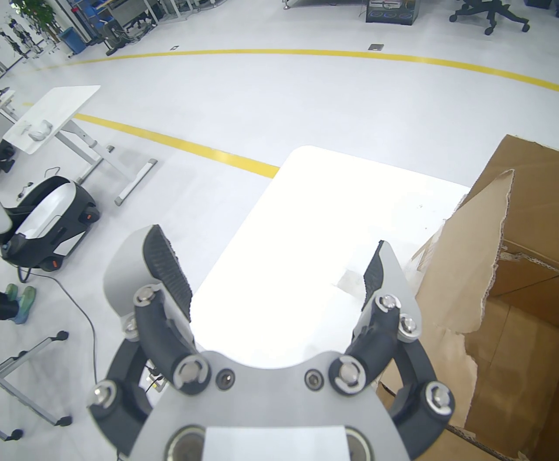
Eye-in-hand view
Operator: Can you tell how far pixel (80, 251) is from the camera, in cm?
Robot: 146.1 cm
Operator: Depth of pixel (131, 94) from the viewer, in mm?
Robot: 2357 mm
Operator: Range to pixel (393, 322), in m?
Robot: 0.077 m
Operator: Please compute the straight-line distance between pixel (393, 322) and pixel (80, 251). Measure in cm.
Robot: 201.0 cm
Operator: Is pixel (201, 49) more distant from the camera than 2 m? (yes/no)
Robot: yes
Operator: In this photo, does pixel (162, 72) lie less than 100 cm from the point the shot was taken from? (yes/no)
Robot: no
